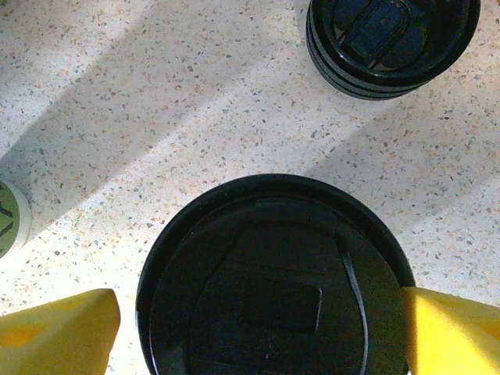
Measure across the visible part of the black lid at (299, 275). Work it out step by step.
Actual span ≈ 8.7 cm
Endpoints: (141, 275), (412, 275)
Span in the image = 412 - 141 = 271 px
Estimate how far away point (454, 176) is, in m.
0.198
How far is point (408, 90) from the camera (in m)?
0.175
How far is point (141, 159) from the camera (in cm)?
21.5
